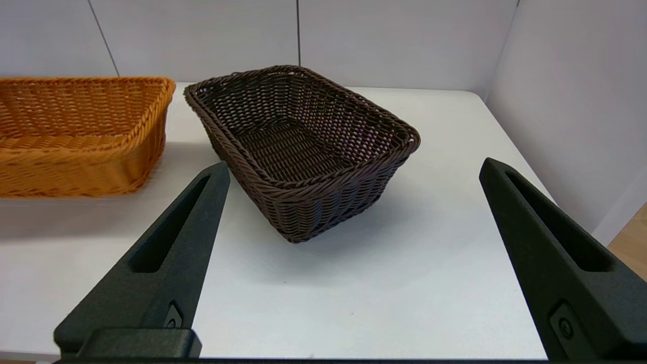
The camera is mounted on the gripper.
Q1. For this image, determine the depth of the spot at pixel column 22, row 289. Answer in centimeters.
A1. 31.4 centimeters

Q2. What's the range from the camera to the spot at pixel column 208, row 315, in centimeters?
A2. 29.0 centimeters

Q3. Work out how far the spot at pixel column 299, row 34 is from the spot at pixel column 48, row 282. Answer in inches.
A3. 21.7 inches

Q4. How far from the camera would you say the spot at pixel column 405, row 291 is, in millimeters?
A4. 306 millimeters

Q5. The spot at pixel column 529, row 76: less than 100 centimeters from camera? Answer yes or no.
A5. yes

